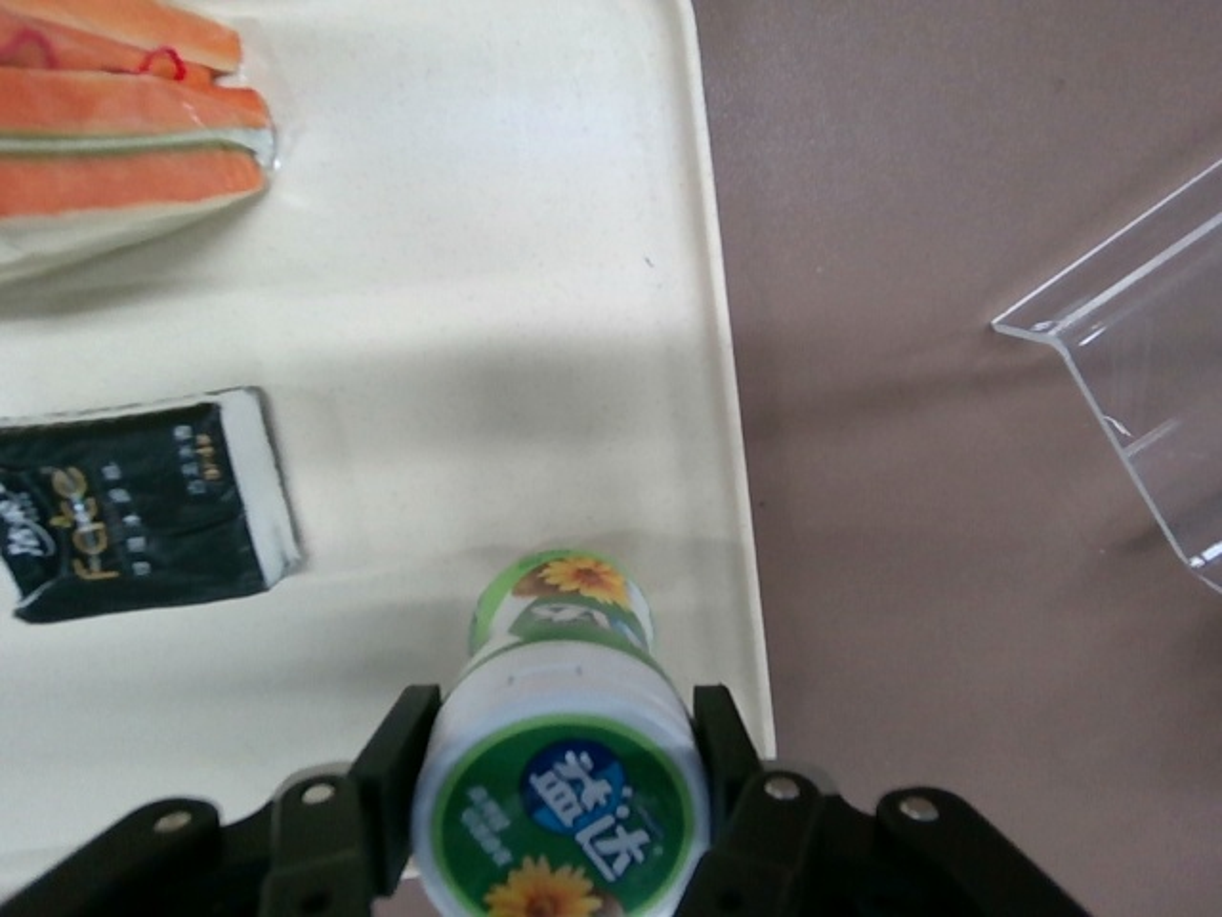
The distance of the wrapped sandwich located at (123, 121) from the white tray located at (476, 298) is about 9 cm.
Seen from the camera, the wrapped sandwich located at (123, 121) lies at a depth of 16 cm.
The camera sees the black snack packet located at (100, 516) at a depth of 19 cm.
